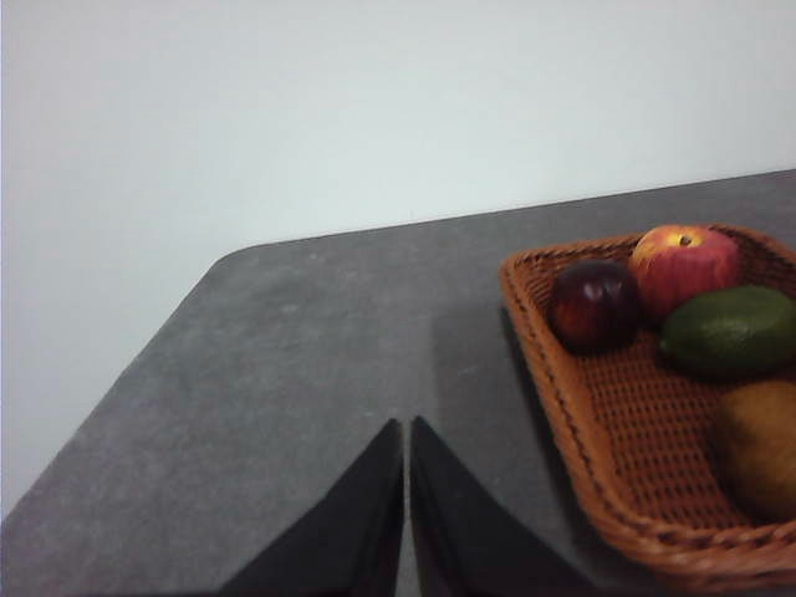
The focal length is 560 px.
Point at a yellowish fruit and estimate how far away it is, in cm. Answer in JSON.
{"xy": [758, 445], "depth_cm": 25.0}
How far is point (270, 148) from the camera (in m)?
0.703
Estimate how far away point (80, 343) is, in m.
0.808
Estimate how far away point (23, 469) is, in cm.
88.9
